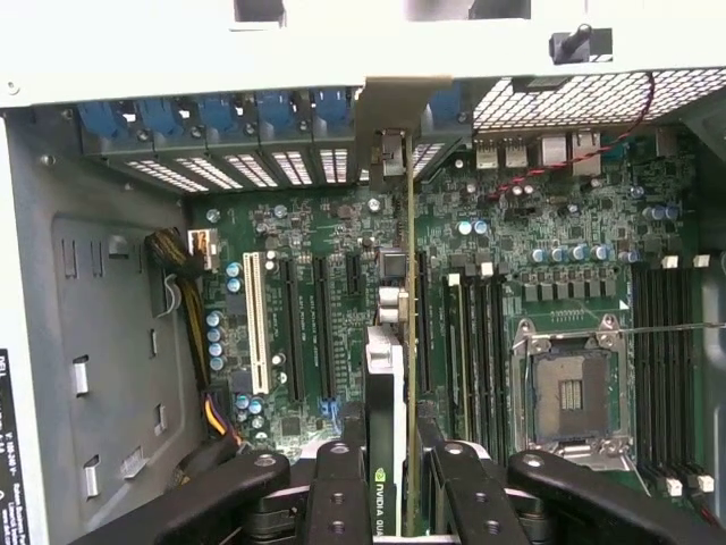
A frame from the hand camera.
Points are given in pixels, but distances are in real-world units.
> How far does the spot at (521, 410) sit from the spot at (30, 466)? Use a full sentence.
Measured in 3D, the distance from the spot at (30, 466) to the spot at (521, 410) is 25.8 cm.
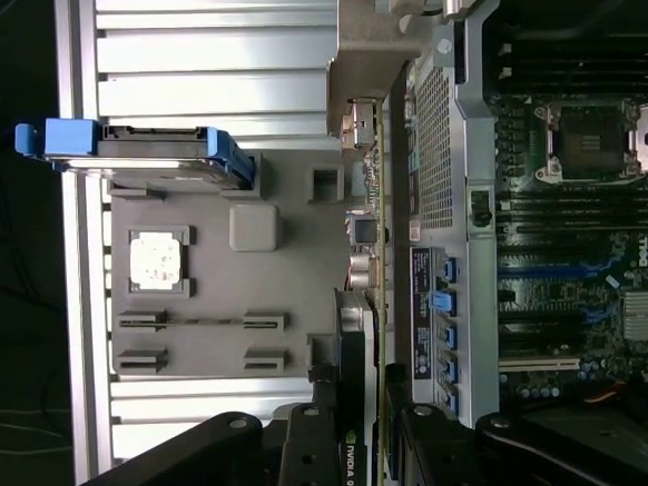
> How far does the spot at (117, 363) sit from the spot at (459, 264)? Use a full sentence.
Measured in 3D, the distance from the spot at (459, 264) to the spot at (117, 363) is 30.5 cm.
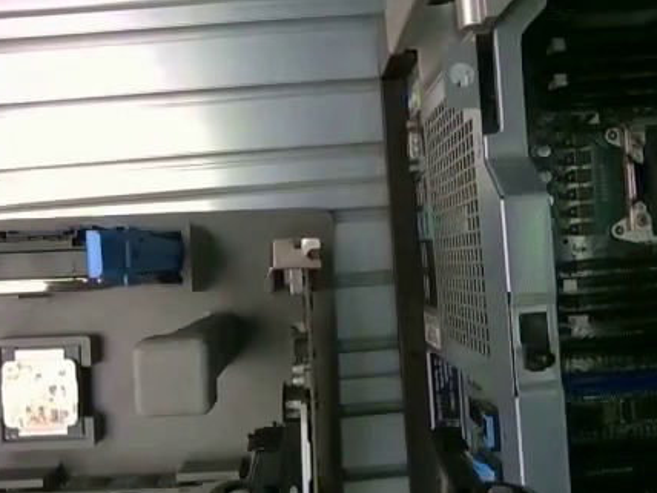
> How far does the spot at (473, 192) sit from the spot at (577, 151)? Use a full sentence.
Measured in 3D, the distance from the spot at (577, 151) to the spot at (473, 192) is 15.3 cm.
